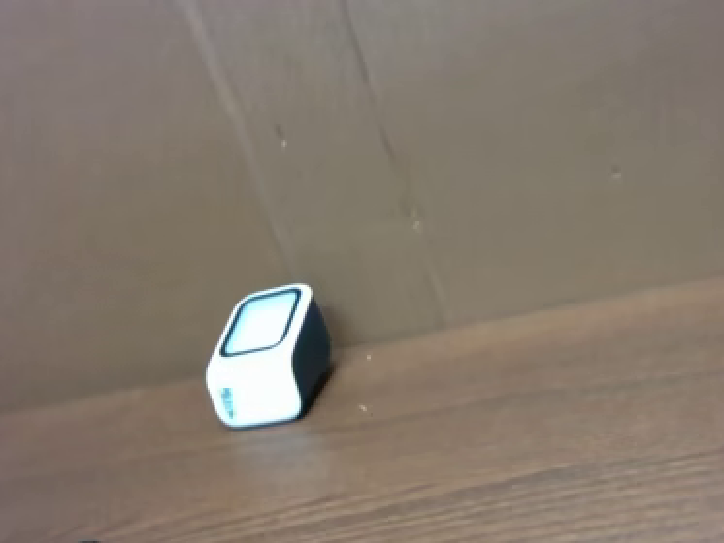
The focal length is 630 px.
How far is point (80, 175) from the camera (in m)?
0.666
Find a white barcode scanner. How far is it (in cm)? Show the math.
Pixel: (266, 371)
Opposite edges: (207, 369), (329, 344)
Size in the image = sqrt((329 - 207)**2 + (369 - 344)**2) = 125 px
Actual size ~ 11.7 cm
Distance from the camera = focal length * actual size / size in the image = 630 * 11.7 / 125 = 59.0 cm
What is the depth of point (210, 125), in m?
0.613
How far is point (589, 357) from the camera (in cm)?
52.0
